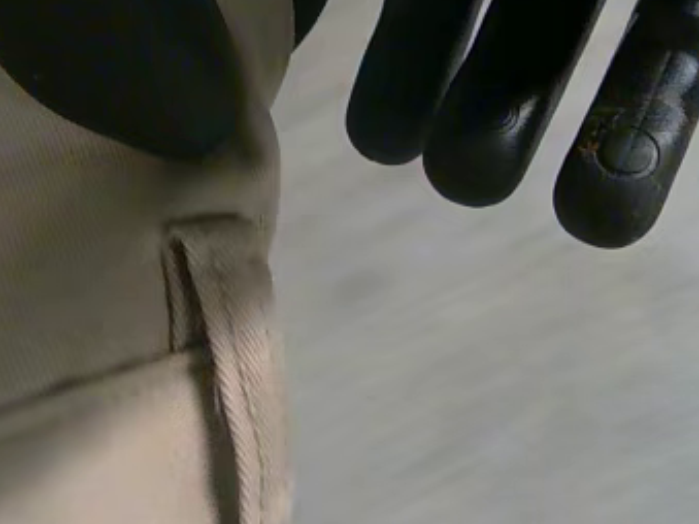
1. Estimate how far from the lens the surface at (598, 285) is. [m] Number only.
0.542
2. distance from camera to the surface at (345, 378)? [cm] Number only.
53.9
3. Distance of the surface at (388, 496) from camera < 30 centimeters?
No.
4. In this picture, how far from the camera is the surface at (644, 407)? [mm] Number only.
532
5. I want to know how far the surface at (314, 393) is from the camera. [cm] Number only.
53.8
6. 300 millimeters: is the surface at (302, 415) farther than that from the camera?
Yes.
